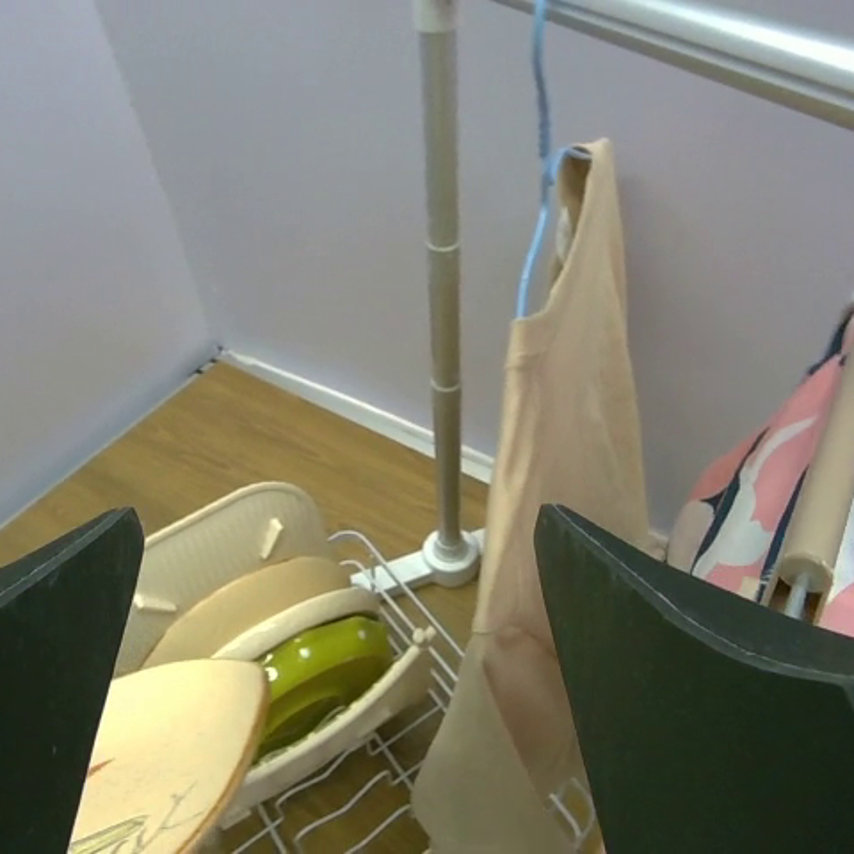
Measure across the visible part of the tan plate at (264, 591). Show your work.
Real size: about 15.5 cm
Opposite edges: (148, 656), (333, 561)
Size in pixels = sqrt((333 - 148)^2 + (656 - 561)^2) = 208 px
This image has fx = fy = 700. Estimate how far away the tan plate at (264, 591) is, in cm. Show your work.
Depth = focal length * real size / size in pixels = 700 * 15.5 / 208 = 52.2 cm
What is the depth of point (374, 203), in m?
0.72
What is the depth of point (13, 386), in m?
0.86
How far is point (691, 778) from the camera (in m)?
0.08
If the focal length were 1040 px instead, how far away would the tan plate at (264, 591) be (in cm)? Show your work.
Depth = focal length * real size / size in pixels = 1040 * 15.5 / 208 = 77.5 cm
